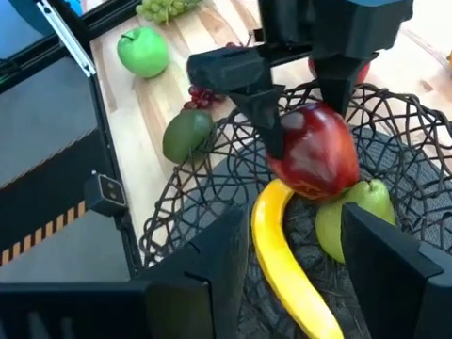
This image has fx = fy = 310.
[request] If you read the photo like a line of English text, does the green pear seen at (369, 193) come after or before the middle?
[reply] After.
[request] Would an arrow drawn from the gripper pointing toward the green pear aim to the right or left?
[reply] Right.
[request] Suppose the yellow banana gets flicked horizontally so it leaves the picture as soon as possible. Does it go left or right?
[reply] Right.
